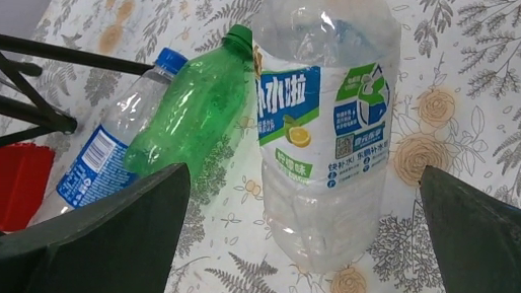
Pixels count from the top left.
To reach the green bottle in this image, which way should the green cap @ (237,40) go vertically?
=> Down.
As pictured, are the gripper fingers to the left or the right of the green cap @ (237,40)?
=> Right.
In this view, is the green bottle located to the left of the fingertips? Write 1 for yes and 0 for no.
=> 1
After the gripper moves 7cm in its pointing direction, are the fingertips short of the point level with the green bottle? Write 1 for yes and 0 for no.
=> 1
Does moving the gripper forward 40cm result in the fingertips passing the green cap @ (237,40)? Write 1 for yes and 0 for no.
=> 1
